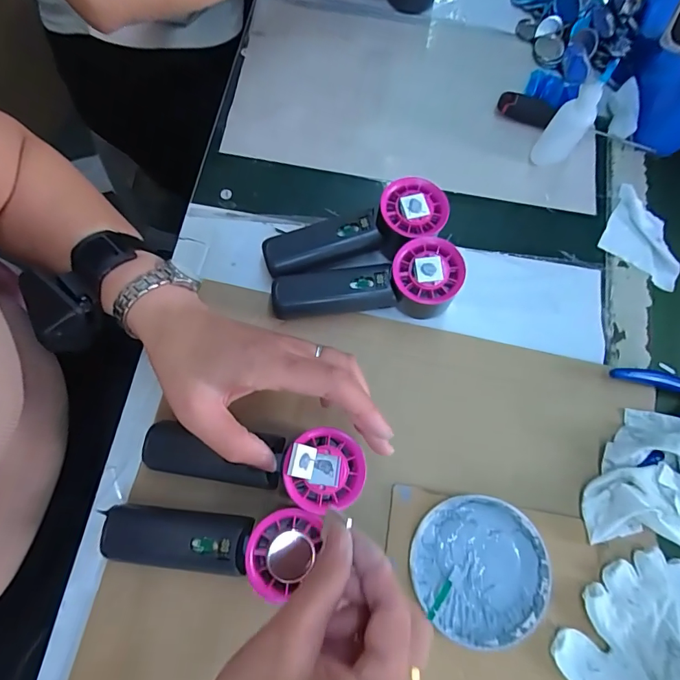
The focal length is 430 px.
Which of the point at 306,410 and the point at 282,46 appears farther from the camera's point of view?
the point at 282,46

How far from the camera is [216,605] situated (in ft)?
1.055

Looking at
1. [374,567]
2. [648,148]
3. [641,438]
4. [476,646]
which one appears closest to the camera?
[374,567]

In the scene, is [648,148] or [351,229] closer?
[351,229]

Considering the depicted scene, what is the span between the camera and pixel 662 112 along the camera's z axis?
1.402ft

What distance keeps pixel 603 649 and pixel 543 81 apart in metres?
0.519

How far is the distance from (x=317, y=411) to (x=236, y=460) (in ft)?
0.325

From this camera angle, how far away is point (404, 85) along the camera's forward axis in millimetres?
445

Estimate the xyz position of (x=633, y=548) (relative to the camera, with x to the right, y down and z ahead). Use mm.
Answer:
(232, 165, 336)

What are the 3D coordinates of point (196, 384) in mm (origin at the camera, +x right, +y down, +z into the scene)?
(-88, 27, 261)

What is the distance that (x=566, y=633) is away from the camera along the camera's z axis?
1.027 feet

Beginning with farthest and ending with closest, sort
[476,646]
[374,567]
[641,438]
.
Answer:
[641,438]
[476,646]
[374,567]

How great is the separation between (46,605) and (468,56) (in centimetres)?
71.1

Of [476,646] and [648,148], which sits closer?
[476,646]

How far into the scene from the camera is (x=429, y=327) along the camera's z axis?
0.380 m

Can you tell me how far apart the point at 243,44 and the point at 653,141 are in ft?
1.464

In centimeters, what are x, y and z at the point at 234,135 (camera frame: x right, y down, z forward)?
(-10.5, -20.5, 42.5)

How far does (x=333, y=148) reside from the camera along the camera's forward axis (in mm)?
427

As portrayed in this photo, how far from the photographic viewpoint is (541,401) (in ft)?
1.201

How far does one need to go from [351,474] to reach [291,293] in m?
0.151

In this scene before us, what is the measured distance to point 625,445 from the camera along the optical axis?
346 millimetres

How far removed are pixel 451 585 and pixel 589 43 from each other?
0.564m

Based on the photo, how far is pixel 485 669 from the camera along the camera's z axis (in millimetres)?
310
